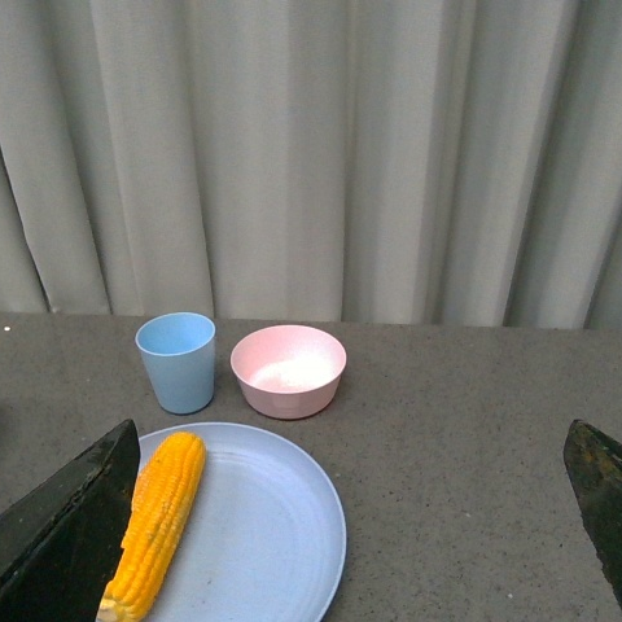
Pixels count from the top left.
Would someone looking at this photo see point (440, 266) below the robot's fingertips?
No.
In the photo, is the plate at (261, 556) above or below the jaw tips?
The plate at (261, 556) appears below the jaw tips in the photo.
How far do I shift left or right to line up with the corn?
Looks like 4.3 inches left.
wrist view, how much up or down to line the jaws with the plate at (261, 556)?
Around 10.9 inches down, I think.
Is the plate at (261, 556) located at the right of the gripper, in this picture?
no
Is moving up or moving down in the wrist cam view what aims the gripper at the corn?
Down, as the camera sees it.
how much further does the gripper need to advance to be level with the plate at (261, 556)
6.5 inches ahead.
